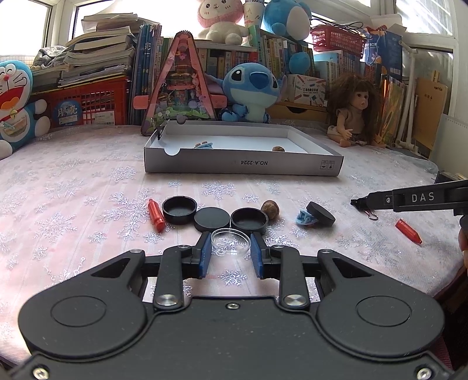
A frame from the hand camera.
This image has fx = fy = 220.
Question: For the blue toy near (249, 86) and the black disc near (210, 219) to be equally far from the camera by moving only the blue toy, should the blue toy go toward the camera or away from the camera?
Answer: toward the camera

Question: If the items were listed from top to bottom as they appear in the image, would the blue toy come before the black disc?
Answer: yes

